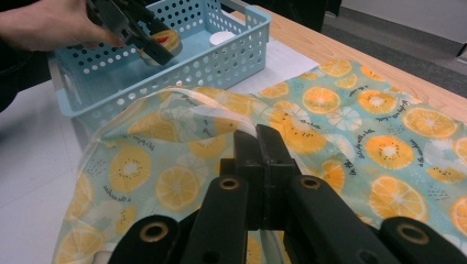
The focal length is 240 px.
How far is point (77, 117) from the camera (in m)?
0.262
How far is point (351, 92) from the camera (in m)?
0.330
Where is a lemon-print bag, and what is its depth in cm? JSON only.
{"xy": [370, 140], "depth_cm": 27.9}
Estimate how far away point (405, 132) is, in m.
0.278
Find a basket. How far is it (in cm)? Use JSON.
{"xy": [102, 77], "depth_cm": 43.7}
